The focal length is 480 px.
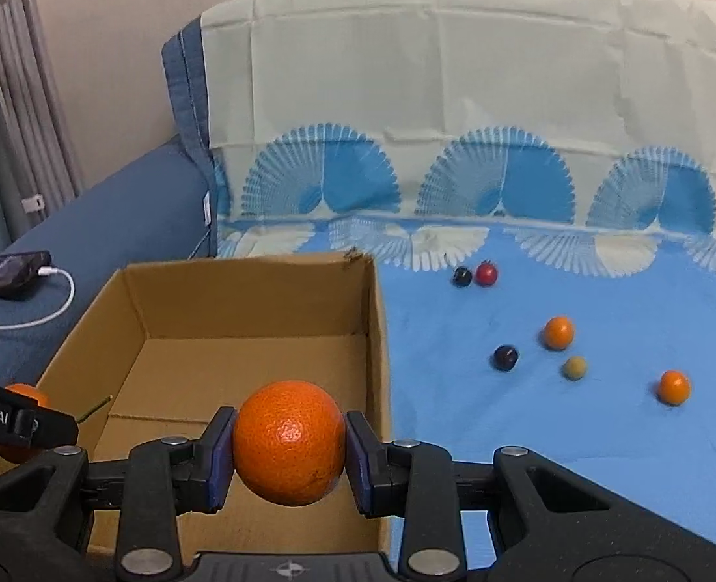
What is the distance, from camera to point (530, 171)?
755 millimetres

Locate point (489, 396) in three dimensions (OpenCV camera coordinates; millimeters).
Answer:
(141, 109, 494)

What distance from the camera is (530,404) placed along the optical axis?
1.565ft

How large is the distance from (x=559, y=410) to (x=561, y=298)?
206 millimetres

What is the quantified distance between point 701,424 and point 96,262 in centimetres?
71.4

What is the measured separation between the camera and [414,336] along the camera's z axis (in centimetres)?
59.1

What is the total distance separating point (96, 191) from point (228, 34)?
35.3cm

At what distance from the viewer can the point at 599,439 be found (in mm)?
427

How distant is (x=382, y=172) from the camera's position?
31.03 inches

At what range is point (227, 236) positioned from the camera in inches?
33.53

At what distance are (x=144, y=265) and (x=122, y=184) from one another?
0.263 meters

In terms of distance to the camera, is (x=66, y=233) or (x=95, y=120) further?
(x=95, y=120)

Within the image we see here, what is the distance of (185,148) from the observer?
79.6 centimetres

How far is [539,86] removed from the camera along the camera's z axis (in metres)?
0.706

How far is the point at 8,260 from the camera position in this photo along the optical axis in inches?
17.61

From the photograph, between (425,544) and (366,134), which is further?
(366,134)

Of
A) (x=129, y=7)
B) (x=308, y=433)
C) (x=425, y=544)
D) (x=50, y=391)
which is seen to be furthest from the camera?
(x=129, y=7)

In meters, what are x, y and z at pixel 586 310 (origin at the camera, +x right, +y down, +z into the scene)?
(0.307, 0.023, 0.601)

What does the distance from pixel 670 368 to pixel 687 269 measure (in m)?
0.257

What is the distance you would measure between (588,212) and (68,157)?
45.78 inches

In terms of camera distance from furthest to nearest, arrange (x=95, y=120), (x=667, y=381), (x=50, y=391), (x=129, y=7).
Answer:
(x=95, y=120)
(x=129, y=7)
(x=667, y=381)
(x=50, y=391)

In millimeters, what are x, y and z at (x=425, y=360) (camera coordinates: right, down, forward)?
(78, 79, 553)

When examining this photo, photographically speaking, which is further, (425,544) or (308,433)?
(308,433)
